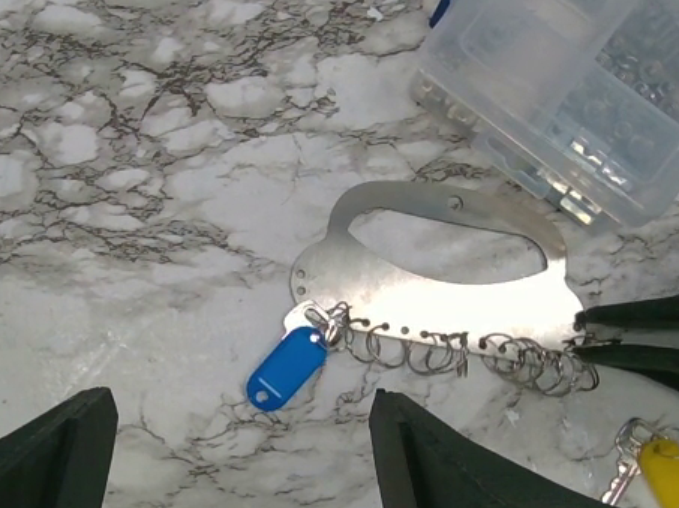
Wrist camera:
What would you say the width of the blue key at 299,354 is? Approx. 0.8 inches
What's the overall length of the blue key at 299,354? Approx. 1.9 inches
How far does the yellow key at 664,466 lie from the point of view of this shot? Approx. 11.4 inches
